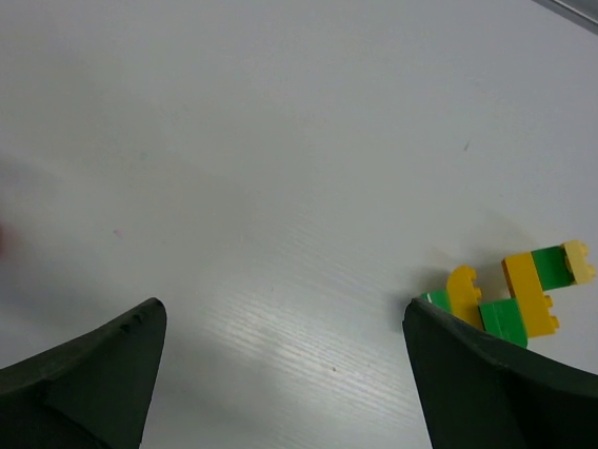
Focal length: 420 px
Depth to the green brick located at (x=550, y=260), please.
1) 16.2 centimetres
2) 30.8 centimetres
2

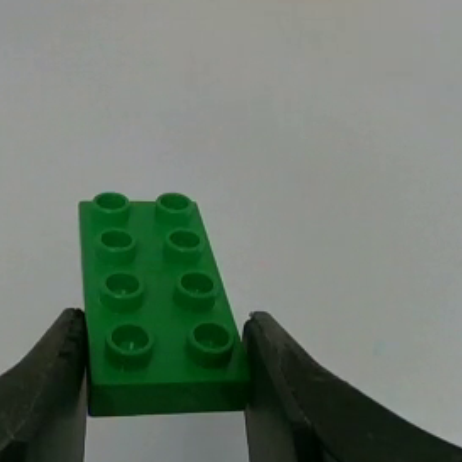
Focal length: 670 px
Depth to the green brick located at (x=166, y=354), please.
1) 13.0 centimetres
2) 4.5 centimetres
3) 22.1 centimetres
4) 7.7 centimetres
1

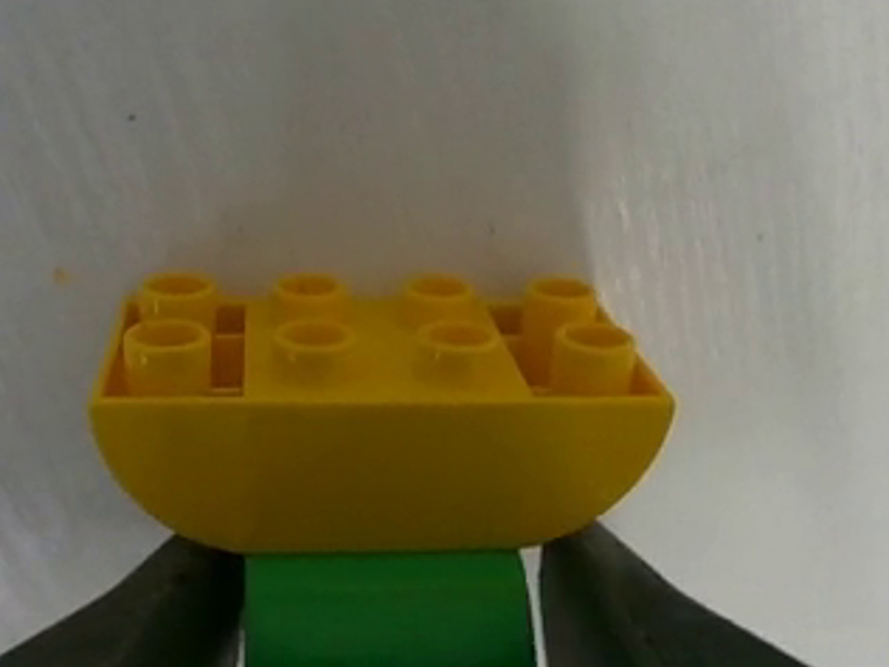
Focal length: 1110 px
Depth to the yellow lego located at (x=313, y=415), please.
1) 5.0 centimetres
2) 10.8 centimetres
2

